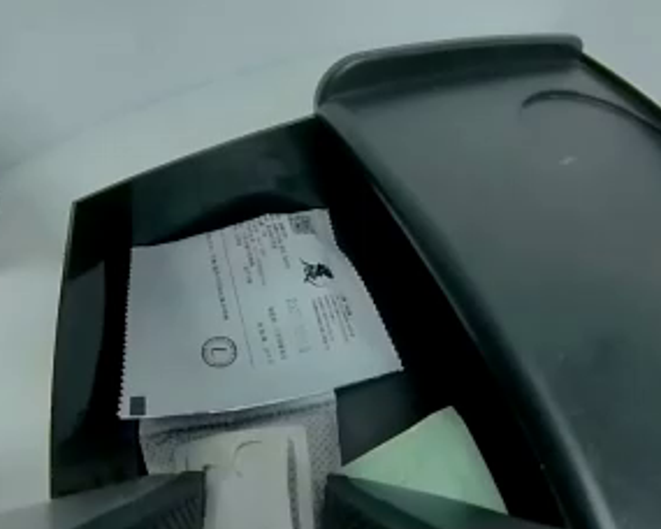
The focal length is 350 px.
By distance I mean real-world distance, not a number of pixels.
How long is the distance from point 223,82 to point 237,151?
21.7cm

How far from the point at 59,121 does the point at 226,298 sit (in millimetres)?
280

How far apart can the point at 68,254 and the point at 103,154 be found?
0.630 feet

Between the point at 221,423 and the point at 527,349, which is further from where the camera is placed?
the point at 221,423

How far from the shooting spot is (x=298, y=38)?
0.302 m

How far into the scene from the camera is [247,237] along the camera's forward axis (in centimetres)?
14.5

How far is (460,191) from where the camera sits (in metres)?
0.096

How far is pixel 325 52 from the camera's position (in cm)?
32.2

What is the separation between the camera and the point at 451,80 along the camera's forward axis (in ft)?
0.430

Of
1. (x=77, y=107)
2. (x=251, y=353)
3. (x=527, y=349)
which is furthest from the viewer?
(x=77, y=107)

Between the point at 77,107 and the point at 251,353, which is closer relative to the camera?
the point at 251,353

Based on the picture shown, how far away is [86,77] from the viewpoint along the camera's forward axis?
0.244 m

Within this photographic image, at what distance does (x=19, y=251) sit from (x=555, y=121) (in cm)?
31.4

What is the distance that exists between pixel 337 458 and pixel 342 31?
1.162 ft

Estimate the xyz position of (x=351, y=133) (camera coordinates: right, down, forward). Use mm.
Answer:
(7, -43, 114)

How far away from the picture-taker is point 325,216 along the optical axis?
167 millimetres

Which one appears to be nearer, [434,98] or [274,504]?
[274,504]

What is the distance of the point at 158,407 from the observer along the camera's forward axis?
99 millimetres

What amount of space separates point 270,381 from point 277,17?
30.9 centimetres

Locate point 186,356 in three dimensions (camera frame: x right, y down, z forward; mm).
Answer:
(-52, 33, 117)

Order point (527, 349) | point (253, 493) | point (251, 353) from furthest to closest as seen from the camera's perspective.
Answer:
1. point (251, 353)
2. point (253, 493)
3. point (527, 349)

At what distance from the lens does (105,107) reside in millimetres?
270

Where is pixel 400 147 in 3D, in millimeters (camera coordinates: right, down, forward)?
(22, -36, 108)
